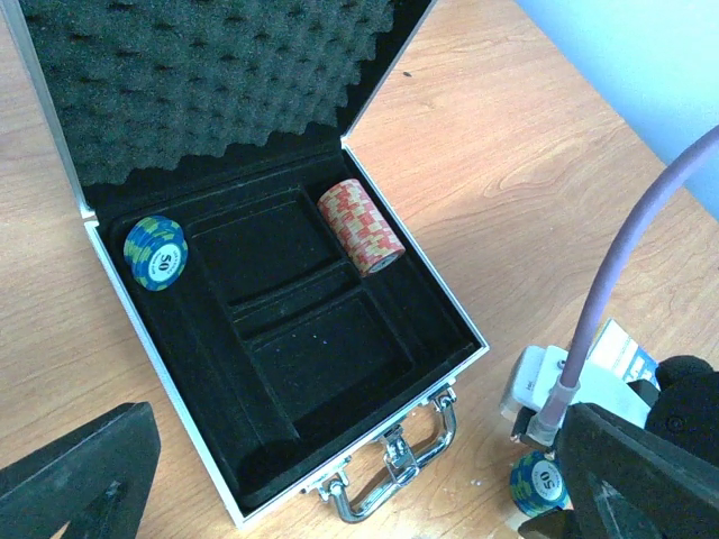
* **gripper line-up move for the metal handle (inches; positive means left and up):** (-1, -6)
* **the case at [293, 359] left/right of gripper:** left
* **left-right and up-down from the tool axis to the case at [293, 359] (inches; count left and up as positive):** (2, -4)
